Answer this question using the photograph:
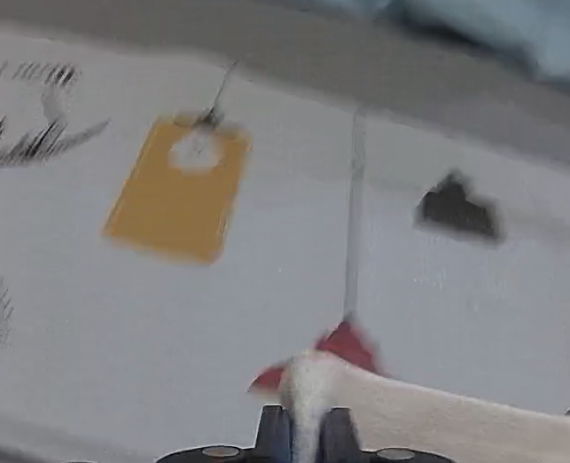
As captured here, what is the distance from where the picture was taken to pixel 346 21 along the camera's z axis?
587 millimetres

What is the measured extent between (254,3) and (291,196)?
266 millimetres

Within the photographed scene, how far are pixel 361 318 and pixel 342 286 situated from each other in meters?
0.021

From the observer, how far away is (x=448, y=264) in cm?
36.8

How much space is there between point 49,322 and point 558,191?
36.2 cm

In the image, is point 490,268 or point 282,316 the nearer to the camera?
point 282,316

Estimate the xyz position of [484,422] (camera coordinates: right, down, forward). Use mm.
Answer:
(55, 52, 172)

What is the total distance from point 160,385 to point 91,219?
105mm

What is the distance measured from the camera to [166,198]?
355mm

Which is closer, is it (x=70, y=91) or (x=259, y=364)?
(x=259, y=364)

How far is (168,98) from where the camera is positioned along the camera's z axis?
42.6 centimetres

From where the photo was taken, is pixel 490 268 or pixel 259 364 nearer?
pixel 259 364

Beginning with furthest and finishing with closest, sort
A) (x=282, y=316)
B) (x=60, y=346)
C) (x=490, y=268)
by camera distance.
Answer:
(x=490, y=268), (x=282, y=316), (x=60, y=346)

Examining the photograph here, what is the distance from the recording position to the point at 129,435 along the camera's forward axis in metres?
0.249

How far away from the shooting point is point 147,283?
309 millimetres

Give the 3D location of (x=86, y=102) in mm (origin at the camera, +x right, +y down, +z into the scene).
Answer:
(-126, -83, 404)

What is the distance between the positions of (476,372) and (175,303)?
150mm

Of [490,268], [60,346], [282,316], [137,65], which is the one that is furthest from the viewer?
[137,65]

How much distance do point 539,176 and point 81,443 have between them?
37.1 cm

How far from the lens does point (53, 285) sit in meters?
0.295

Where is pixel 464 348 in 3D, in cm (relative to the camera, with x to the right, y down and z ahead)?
(9.1, 5.9, 32.4)

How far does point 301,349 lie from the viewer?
0.301 m

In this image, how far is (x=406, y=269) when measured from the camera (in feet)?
1.174
